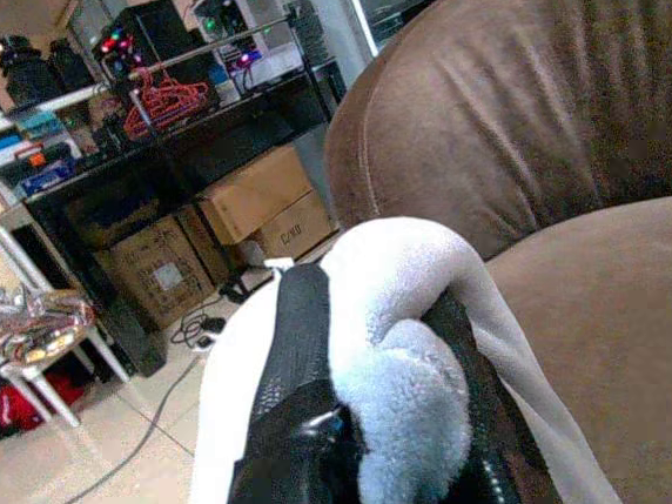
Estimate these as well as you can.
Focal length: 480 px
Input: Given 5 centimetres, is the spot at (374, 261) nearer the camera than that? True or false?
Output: false
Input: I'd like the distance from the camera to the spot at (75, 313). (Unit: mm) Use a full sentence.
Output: The camera sees the spot at (75, 313) at a depth of 1504 millimetres.
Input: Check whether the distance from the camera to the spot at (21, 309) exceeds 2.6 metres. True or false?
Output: false
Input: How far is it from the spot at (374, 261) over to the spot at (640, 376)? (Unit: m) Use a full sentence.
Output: The Euclidean distance from the spot at (374, 261) to the spot at (640, 376) measures 0.321 metres.
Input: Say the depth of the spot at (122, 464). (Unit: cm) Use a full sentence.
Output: The spot at (122, 464) has a depth from the camera of 121.0 centimetres.
